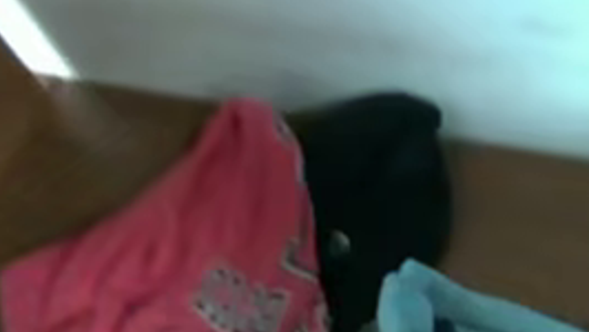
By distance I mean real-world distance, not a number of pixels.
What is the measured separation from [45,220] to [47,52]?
0.589 ft

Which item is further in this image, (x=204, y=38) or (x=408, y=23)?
(x=204, y=38)

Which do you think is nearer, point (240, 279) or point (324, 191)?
point (240, 279)

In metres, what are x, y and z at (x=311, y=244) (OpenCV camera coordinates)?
(0.015, 0.062, 0.587)

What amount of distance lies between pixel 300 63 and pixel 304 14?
6.9 cm

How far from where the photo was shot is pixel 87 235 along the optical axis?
675mm

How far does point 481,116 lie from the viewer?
62.6 centimetres

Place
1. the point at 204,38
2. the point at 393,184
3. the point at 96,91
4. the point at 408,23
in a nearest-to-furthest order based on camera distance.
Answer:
the point at 408,23 → the point at 393,184 → the point at 204,38 → the point at 96,91

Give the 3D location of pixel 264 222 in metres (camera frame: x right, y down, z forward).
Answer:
(-0.021, 0.044, 0.590)

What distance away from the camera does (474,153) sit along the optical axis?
2.152ft

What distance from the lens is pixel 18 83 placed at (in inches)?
30.46

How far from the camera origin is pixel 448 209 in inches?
24.50

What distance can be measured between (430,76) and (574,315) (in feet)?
0.751

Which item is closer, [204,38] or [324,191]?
[324,191]

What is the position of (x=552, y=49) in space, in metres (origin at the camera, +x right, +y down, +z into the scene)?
(0.197, -0.089, 0.524)

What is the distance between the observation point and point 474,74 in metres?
0.580

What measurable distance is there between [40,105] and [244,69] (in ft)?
0.816

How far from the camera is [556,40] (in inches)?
20.19

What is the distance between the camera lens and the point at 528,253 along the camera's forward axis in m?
0.594

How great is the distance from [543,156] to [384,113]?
15.4cm

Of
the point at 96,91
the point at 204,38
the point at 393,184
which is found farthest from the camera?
the point at 96,91

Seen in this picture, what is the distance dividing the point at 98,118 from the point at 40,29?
4.11 inches

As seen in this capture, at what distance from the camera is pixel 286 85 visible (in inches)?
27.25
